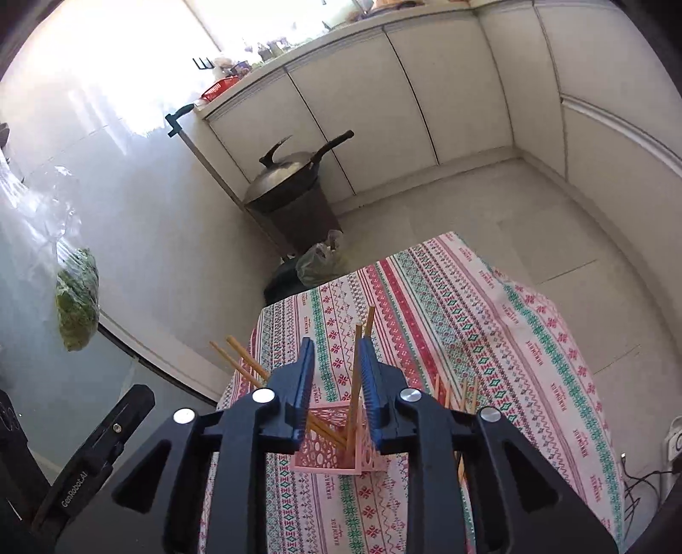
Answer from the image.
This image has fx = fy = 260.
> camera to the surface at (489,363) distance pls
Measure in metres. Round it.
0.29 m
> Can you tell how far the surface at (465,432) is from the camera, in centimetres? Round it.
6 cm
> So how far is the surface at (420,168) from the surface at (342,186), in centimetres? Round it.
36 cm
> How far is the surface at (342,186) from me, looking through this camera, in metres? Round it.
1.11 m
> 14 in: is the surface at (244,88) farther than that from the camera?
Yes
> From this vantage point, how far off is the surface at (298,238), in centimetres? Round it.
99 cm
